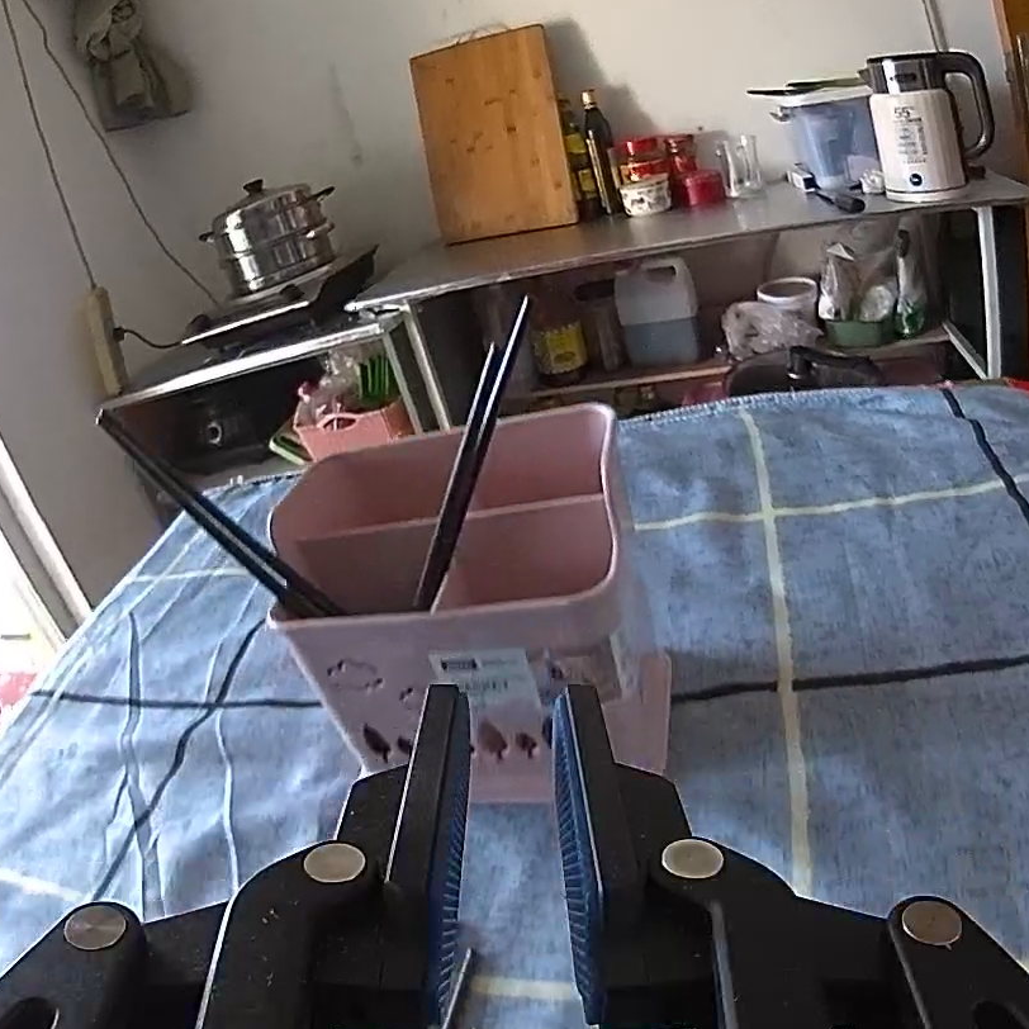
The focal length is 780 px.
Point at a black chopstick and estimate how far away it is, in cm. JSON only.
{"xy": [302, 600], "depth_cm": 33.0}
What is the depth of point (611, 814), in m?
0.089
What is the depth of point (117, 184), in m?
1.552
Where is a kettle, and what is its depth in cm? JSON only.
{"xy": [914, 118], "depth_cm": 95.9}
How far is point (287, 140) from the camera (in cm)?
164.3
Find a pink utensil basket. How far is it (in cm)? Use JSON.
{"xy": [541, 605], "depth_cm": 27.4}
